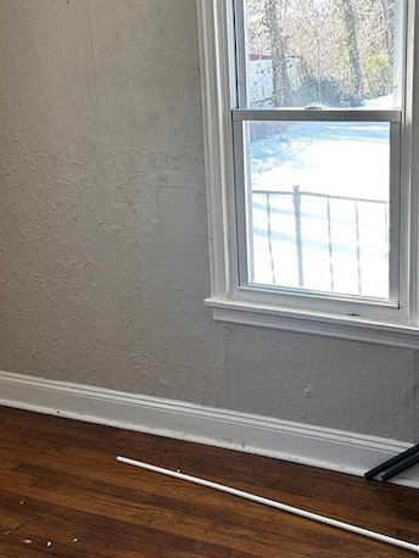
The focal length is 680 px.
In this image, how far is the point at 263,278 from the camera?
260cm

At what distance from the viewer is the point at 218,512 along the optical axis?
2.39 meters

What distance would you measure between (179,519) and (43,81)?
1.75 meters

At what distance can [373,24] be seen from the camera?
6.96 feet

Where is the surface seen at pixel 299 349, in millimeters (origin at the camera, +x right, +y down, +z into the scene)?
(336, 259, 2539)

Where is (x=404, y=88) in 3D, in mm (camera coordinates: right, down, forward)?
(634, -619, 2107)

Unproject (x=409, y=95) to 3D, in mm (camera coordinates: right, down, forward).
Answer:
(644, -590, 2089)

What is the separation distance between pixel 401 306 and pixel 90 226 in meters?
1.31

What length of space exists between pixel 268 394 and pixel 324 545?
2.05ft

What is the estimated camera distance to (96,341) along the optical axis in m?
2.99

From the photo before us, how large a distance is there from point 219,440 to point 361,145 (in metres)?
1.31

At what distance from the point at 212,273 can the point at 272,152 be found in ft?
1.73

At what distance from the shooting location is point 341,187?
233cm

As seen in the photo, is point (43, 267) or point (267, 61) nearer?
point (267, 61)

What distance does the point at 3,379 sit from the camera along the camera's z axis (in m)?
3.30

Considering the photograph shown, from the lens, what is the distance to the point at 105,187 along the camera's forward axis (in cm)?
277

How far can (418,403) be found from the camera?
237 centimetres

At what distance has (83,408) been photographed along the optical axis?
122 inches

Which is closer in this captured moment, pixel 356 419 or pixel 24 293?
pixel 356 419

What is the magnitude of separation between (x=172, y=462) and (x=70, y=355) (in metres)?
0.70
